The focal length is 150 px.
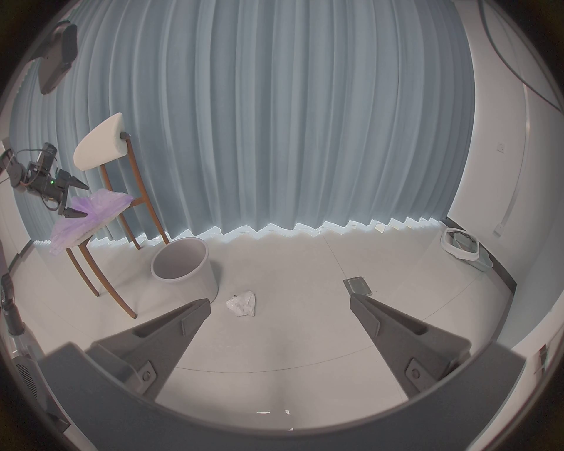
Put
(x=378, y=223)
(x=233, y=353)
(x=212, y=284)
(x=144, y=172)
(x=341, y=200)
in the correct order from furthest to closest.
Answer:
(x=378, y=223)
(x=341, y=200)
(x=144, y=172)
(x=212, y=284)
(x=233, y=353)

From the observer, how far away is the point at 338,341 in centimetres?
45.1

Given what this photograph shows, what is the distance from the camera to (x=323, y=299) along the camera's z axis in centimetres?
60.6

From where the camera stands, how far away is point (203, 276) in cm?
48.6

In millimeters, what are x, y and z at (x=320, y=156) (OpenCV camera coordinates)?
(220, -382, 774)

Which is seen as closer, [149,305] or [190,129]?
[149,305]

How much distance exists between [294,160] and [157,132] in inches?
30.27

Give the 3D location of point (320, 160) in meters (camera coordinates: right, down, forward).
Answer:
(0.218, -0.362, 0.786)

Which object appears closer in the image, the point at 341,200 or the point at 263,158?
the point at 263,158

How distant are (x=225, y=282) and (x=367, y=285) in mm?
682

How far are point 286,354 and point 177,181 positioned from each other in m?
0.932

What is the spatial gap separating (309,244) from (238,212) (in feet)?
1.598

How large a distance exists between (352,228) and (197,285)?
1022 millimetres

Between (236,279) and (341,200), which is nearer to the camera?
(236,279)

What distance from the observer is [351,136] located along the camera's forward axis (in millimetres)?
724

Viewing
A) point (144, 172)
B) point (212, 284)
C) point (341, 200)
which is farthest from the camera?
point (341, 200)

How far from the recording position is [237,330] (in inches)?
19.38

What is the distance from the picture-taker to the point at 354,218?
1021 mm

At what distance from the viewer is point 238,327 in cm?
50.2

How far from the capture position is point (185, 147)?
2.135ft

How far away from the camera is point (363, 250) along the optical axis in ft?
2.804

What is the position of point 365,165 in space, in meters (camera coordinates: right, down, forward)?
(0.512, -0.370, 0.808)

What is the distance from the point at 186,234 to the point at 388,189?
4.641 feet
